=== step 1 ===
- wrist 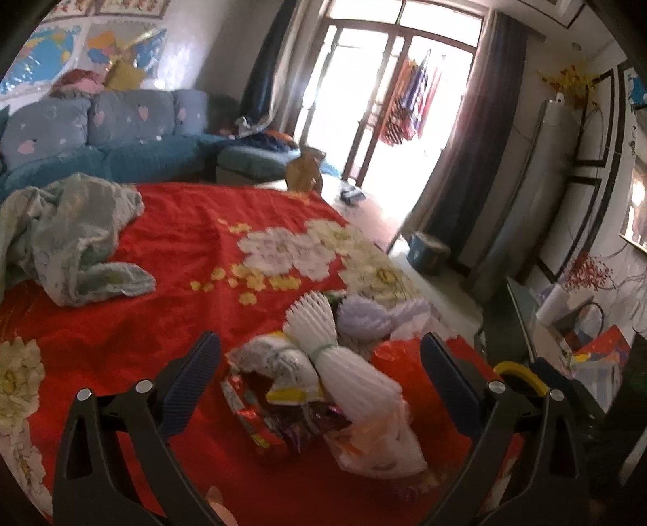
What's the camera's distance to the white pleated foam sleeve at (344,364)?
16.6 cm.
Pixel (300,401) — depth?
15.3 cm.
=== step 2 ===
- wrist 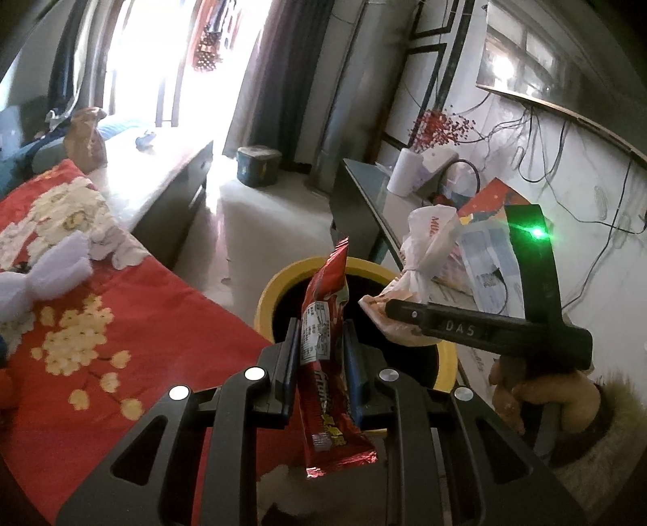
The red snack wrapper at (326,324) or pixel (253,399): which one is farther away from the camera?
The red snack wrapper at (326,324).
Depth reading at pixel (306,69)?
140.4 cm.
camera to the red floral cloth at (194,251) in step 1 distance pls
33.0 cm.
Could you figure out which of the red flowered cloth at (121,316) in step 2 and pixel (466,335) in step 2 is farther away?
The red flowered cloth at (121,316) in step 2.
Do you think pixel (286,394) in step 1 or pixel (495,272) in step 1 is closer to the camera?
Pixel (286,394) in step 1.
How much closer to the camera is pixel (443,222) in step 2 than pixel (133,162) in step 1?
97.3 cm.
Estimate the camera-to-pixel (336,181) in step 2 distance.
127.0 cm.
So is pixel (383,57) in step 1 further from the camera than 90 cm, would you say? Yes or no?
Yes.
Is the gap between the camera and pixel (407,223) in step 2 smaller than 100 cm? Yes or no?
Yes.
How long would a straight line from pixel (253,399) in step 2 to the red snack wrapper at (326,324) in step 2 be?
5.0 cm.
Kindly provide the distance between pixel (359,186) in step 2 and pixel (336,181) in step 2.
34.8 cm.
